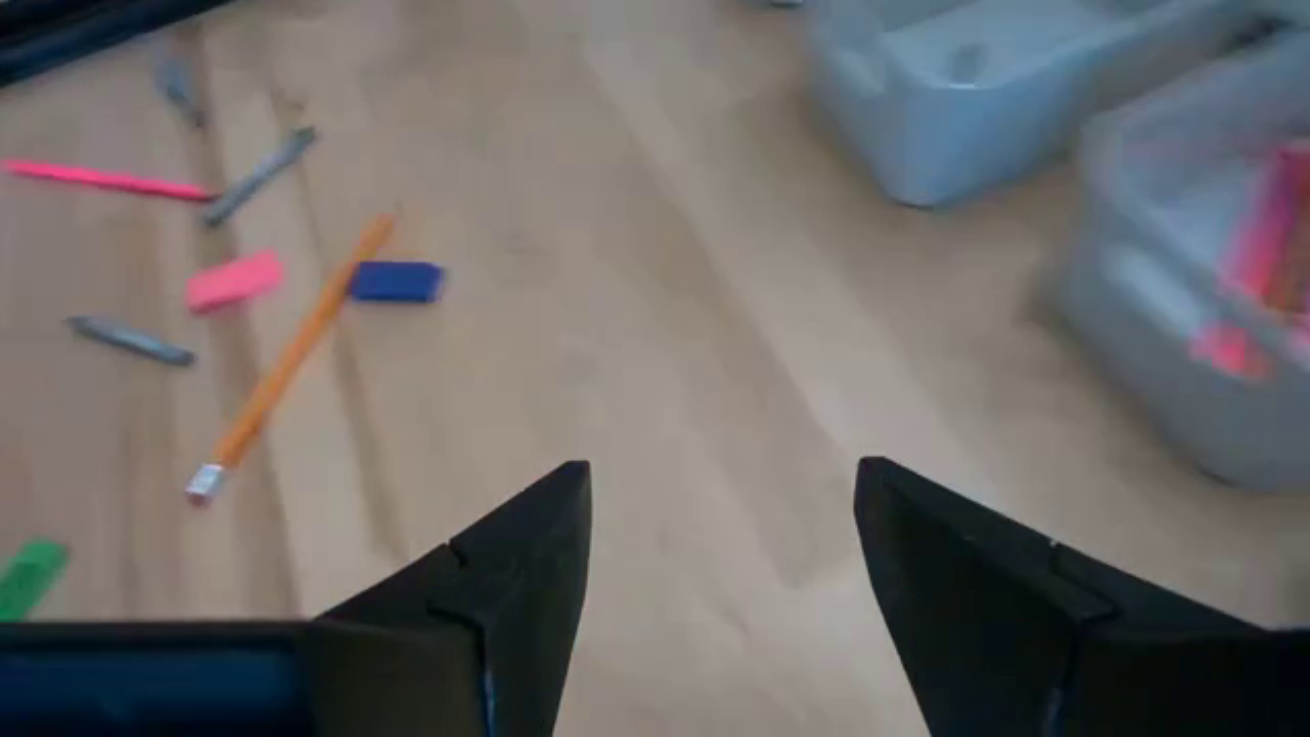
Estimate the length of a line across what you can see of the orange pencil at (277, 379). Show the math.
True size ≈ 17.5 cm
Endpoints: (194, 501), (389, 215)
Apparent size = sqrt((389 - 194)^2 + (501 - 215)^2) = 346 px
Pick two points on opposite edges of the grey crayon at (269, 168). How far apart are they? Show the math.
True size ≈ 8.6 cm
Endpoints: (205, 223), (314, 130)
Apparent size = sqrt((314 - 205)^2 + (223 - 130)^2) = 143 px
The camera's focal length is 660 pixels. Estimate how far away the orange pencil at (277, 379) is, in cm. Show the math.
Depth = focal length * true size / apparent size = 660 * 17.5 / 346 = 33.4 cm
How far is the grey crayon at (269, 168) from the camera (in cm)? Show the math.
Depth = focal length * true size / apparent size = 660 * 8.6 / 143 = 39.7 cm
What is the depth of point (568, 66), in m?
0.418
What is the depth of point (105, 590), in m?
0.292
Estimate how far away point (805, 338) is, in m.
0.309
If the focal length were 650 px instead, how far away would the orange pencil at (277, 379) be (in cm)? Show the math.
Depth = focal length * true size / apparent size = 650 * 17.5 / 346 = 32.9 cm
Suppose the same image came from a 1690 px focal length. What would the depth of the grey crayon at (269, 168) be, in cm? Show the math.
Depth = focal length * true size / apparent size = 1690 * 8.6 / 143 = 101.6 cm
